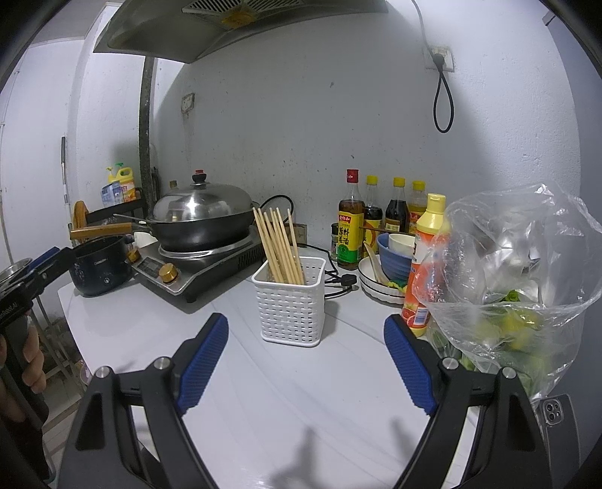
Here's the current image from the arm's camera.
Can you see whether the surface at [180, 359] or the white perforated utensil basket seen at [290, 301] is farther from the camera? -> the white perforated utensil basket seen at [290, 301]
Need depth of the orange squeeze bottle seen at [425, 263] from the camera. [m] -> about 0.255 m
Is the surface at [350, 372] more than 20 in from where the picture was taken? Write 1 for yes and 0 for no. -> 0
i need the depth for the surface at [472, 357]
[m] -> about 0.176 m
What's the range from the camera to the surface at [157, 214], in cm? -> about 48.8 cm
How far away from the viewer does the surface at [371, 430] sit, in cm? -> about 20.5 cm
